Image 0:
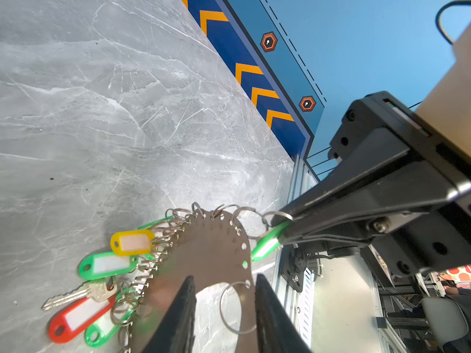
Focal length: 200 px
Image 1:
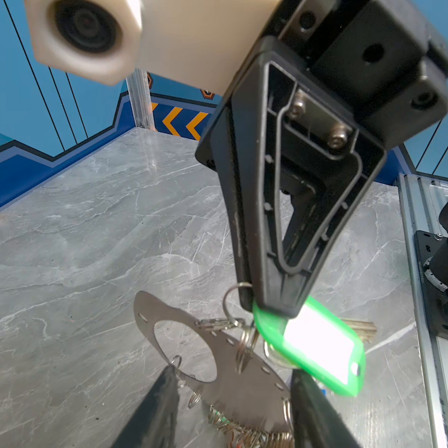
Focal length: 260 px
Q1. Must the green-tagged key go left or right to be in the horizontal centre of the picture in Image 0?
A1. right

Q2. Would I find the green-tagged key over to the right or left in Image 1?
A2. right

